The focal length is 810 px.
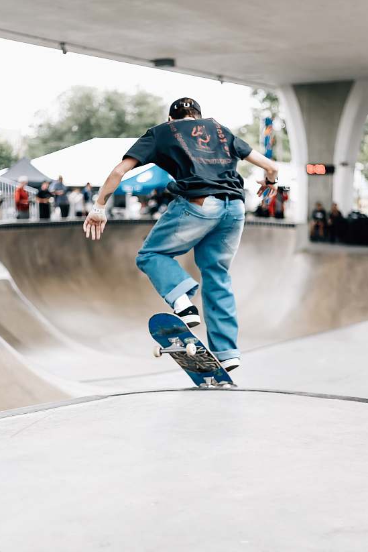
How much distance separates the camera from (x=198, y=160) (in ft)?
15.1

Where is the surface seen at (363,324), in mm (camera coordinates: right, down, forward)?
(1917, 515, 8611)

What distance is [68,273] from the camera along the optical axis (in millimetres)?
20325

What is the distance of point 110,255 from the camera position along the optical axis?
21.9 m

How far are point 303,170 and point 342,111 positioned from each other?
2.16 metres

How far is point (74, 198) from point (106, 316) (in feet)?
25.5

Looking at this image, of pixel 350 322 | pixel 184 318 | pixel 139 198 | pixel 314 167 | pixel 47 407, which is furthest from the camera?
pixel 139 198

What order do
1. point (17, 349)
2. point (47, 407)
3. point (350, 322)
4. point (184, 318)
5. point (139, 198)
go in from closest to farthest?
point (47, 407) → point (184, 318) → point (17, 349) → point (350, 322) → point (139, 198)

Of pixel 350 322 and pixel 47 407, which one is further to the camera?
pixel 350 322

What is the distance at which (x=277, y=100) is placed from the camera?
69269 mm

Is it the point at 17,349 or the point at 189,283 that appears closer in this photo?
the point at 189,283

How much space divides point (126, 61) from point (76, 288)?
5.97m

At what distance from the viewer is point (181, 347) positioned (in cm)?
473

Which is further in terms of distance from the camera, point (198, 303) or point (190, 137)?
point (198, 303)

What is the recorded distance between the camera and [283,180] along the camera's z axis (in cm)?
4278

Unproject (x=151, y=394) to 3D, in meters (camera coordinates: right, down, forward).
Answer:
(-0.18, 0.64, 4.34)

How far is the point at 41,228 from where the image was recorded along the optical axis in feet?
66.7

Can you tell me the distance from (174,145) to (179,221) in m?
0.43

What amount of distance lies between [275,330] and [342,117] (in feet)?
25.3

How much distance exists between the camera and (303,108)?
2506 centimetres

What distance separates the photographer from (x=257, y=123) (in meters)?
74.1

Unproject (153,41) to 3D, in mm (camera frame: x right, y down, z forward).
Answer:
(-679, -5262, 18172)

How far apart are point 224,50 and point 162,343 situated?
15.6 metres
